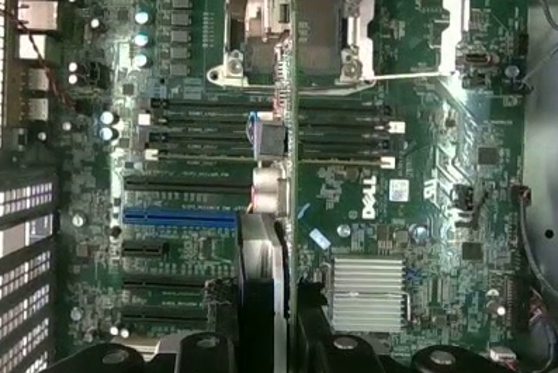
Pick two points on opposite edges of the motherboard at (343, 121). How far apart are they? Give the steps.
Actual size ≈ 29.9 cm
Endpoints: (28, 120), (521, 122)
Size in the image = √((521 − 28)² + (122 − 120)²) = 493 px
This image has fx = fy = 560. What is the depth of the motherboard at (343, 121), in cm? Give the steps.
Distance = focal length × actual size ÷ size in the image = 560 × 29.9 ÷ 493 = 34.0 cm
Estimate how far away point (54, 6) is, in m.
0.32
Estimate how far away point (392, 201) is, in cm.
33.6
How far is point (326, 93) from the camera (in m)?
0.34
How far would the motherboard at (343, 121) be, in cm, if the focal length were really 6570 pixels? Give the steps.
Distance = focal length × actual size ÷ size in the image = 6570 × 29.9 ÷ 493 = 398.5 cm
